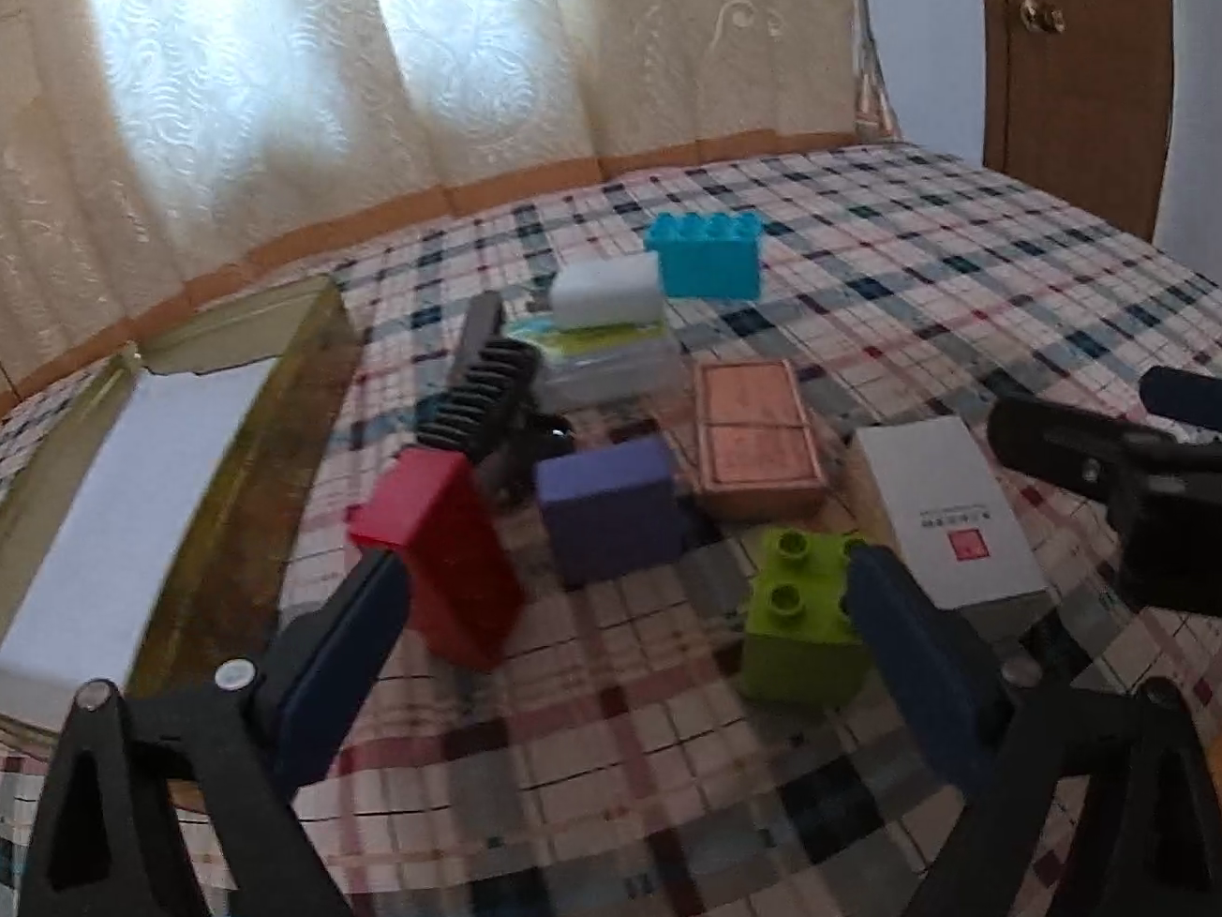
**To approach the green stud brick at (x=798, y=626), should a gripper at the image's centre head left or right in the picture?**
right

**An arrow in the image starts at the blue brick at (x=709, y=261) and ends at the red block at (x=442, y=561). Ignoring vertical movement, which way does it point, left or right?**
left

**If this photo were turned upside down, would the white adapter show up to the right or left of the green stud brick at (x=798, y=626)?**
right

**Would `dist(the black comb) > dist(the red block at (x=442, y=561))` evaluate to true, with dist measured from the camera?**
yes

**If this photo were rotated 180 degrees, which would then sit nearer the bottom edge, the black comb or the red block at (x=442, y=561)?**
the black comb

